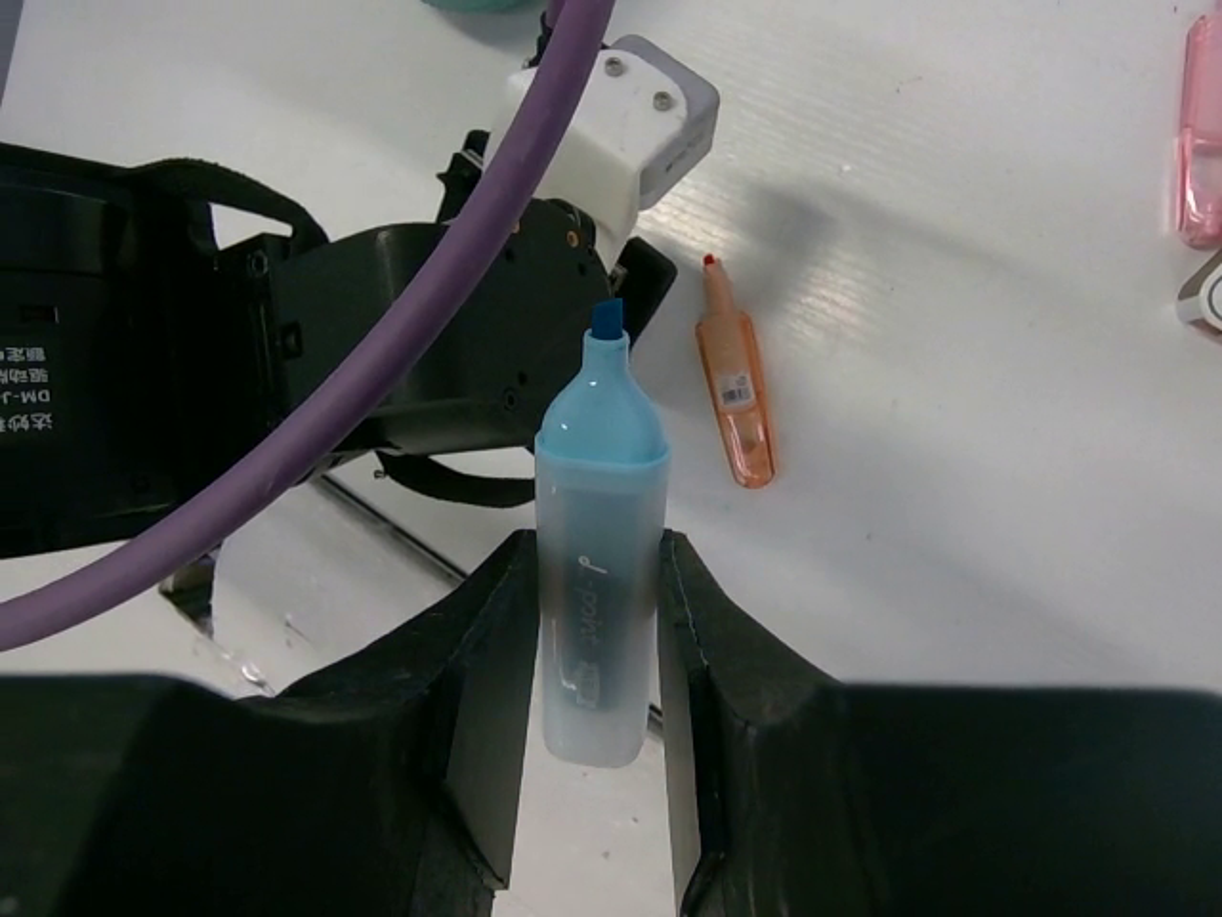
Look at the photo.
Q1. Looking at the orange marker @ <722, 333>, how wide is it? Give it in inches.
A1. 1.0 in.

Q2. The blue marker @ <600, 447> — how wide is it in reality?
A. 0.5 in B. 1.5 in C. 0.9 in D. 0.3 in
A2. C

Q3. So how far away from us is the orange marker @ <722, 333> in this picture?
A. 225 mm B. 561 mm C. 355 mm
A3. C

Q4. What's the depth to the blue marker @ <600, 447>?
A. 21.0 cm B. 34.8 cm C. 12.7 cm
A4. C

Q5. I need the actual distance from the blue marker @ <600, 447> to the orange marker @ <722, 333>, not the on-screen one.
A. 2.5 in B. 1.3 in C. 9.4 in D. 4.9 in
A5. C

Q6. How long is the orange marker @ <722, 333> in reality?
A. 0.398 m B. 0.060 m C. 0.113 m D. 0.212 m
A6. C

